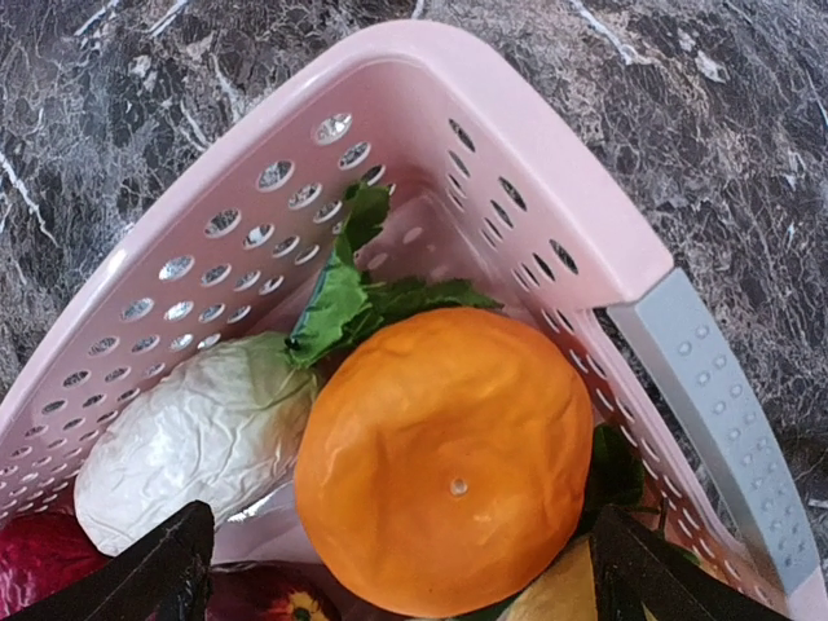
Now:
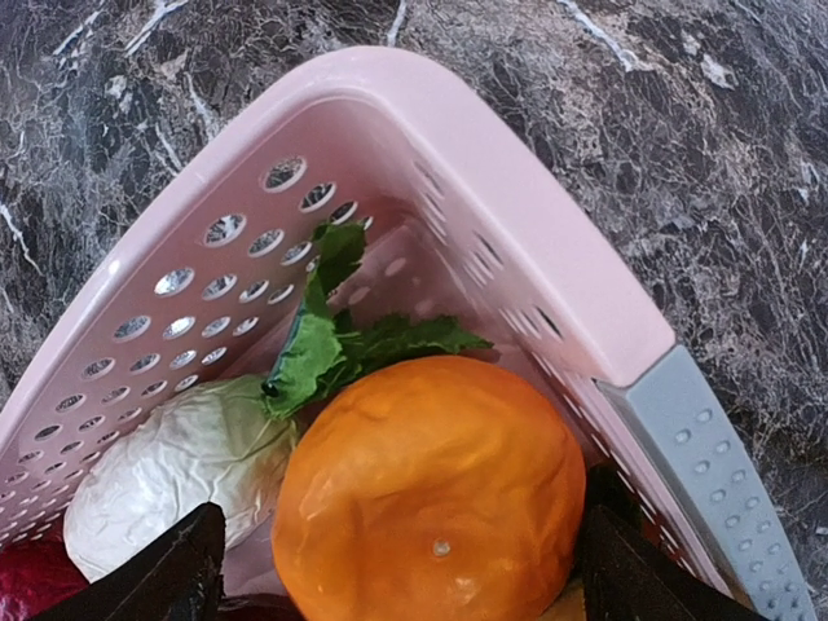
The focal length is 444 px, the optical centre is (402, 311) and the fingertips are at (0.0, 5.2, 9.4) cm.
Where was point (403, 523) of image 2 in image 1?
[424, 459]
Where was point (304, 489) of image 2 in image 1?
[330, 425]
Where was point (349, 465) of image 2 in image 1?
[376, 397]
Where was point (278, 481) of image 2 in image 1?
[299, 433]
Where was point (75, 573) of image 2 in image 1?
[84, 543]
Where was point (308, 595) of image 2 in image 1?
[329, 533]
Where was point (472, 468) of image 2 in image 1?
[490, 399]
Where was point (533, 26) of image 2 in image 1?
[542, 21]
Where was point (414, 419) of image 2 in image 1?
[436, 353]
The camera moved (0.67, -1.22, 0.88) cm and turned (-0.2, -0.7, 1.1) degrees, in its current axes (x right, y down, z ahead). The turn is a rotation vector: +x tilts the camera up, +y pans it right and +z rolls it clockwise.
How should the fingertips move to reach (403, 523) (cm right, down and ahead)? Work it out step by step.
Match in image 1: (424, 459)
Lens distortion: too large to triangulate
Depth by eye: about 8.3 cm
Right of the camera: about 0.0 cm
Down from the camera: about 4.3 cm
Offset = (right, down, depth) - fingertips = (0.0, 4.3, 8.3) - (0.0, 5.2, 9.4) = (0.0, -0.9, -1.1) cm
Would closing now pinch that exact spot? maybe
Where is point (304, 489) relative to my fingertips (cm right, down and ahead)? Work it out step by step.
Match in image 1: (330, 425)
Lens distortion: too large to triangulate
Depth by eye: about 8.6 cm
Right of the camera: about -2.0 cm
Down from the camera: about 3.7 cm
Offset = (right, down, depth) - fingertips = (-2.0, 3.7, 8.6) - (0.0, 5.2, 9.4) = (-2.0, -1.5, -0.8) cm
Would closing now pinch that exact spot? maybe
